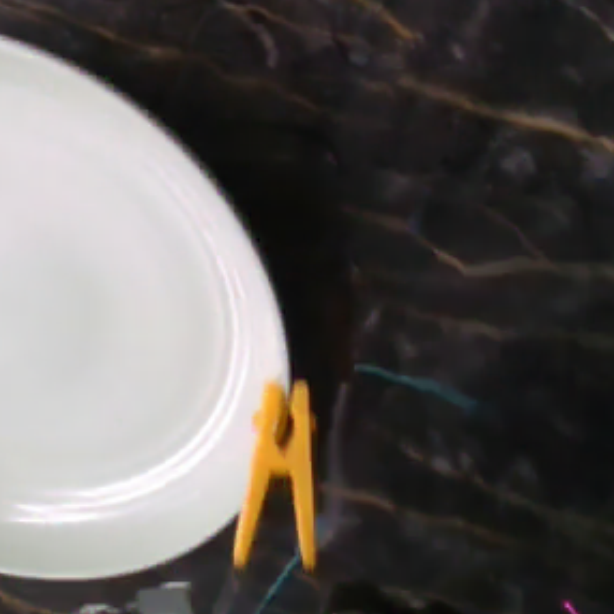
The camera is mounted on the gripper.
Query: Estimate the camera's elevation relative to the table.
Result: 14.8 in
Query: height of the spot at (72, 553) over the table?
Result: 0.7 in
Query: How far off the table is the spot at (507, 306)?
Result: 0.0 in
